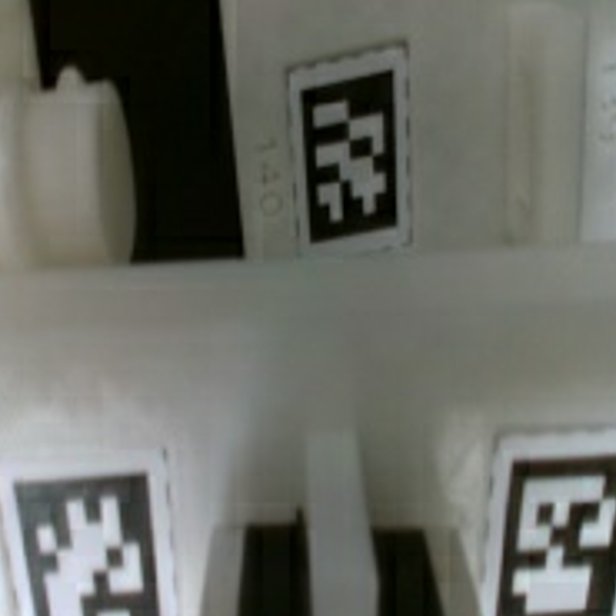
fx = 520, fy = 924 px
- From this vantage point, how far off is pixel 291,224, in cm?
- 12 cm.
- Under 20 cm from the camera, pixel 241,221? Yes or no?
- Yes.
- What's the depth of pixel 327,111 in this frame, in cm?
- 11 cm.
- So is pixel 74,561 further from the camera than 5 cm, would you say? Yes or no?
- Yes.
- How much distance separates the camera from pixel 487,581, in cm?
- 8 cm.
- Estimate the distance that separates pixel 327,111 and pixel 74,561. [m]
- 0.07 m.
